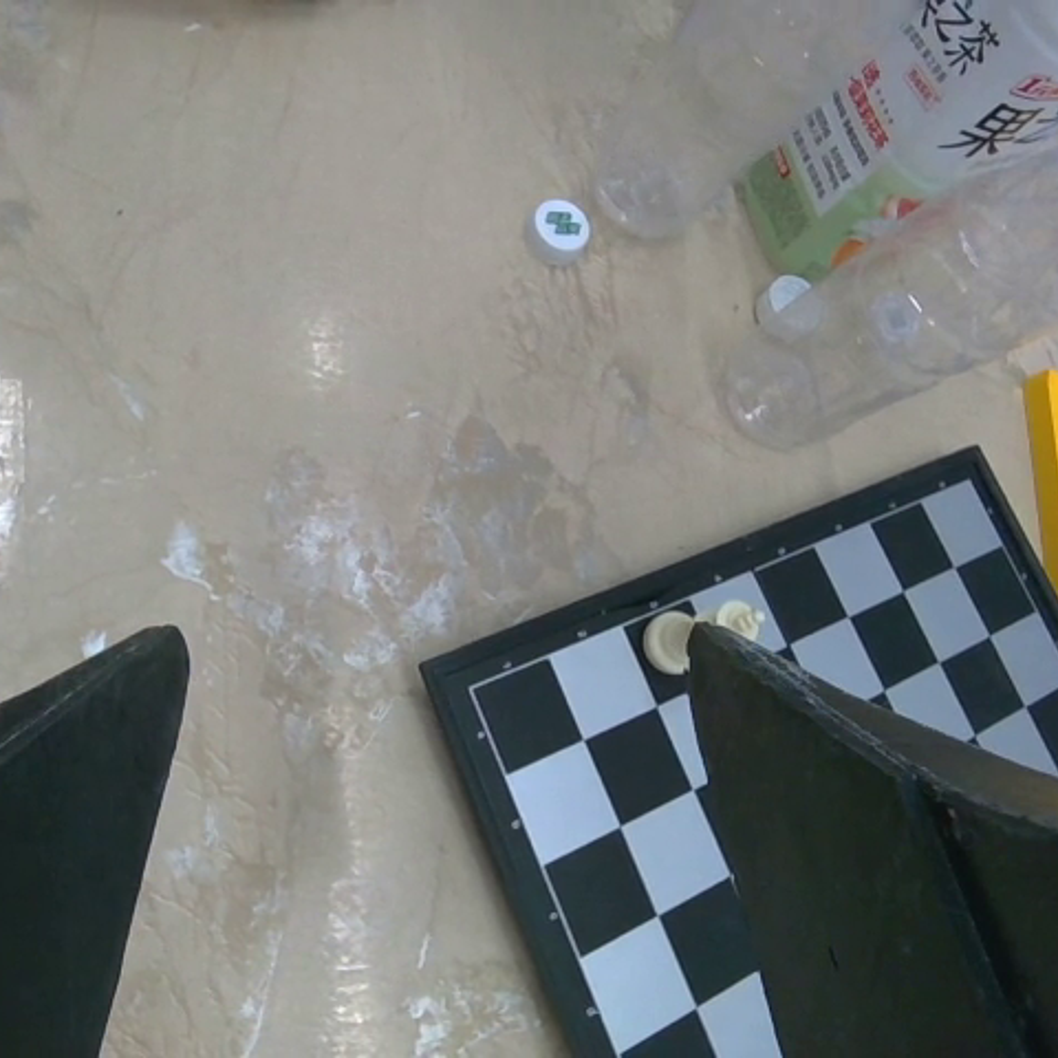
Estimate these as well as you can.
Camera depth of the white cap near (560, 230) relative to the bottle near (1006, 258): farther.
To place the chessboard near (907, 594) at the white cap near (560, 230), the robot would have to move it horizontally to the left in the image.
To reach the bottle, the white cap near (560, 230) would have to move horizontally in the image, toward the right.
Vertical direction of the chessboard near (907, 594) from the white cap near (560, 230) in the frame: down
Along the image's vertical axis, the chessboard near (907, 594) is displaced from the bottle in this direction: down.
